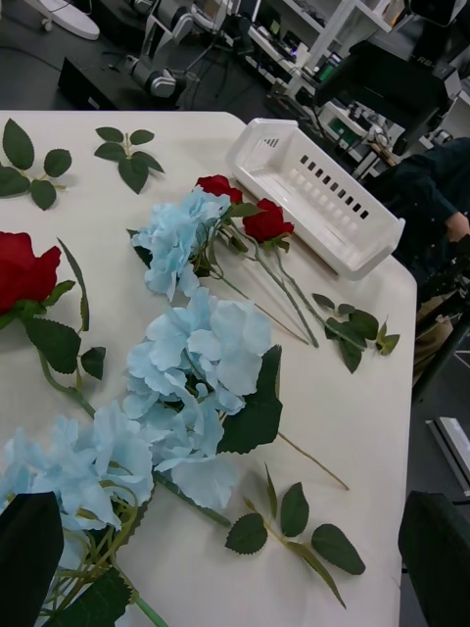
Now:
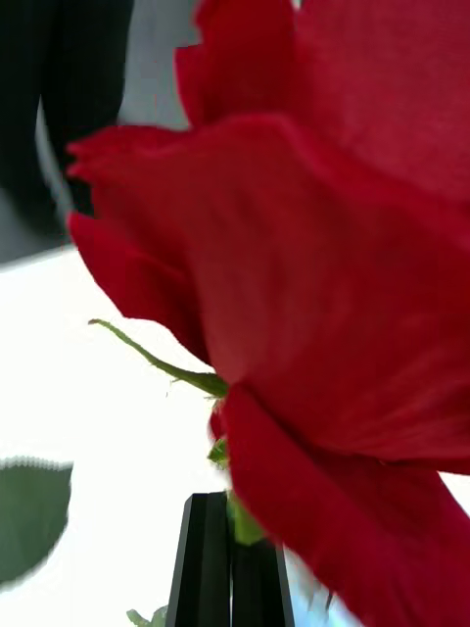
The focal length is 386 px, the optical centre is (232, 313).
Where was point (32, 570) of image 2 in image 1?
out of view
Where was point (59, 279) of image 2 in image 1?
out of view
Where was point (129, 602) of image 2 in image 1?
out of view
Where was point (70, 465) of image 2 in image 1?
out of view
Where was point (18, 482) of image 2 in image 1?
out of view
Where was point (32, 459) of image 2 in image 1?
out of view
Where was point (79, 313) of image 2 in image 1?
out of view
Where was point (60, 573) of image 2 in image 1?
out of view
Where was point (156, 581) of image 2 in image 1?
out of view
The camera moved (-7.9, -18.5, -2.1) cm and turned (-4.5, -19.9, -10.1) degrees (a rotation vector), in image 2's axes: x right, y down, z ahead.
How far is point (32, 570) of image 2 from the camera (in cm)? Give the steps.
Match in image 1: out of view, so can't triangulate
Depth by eye ≈ 28.4 cm
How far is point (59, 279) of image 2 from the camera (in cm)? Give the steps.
Match in image 1: out of view, so can't triangulate
Depth by eye ≈ 40.3 cm
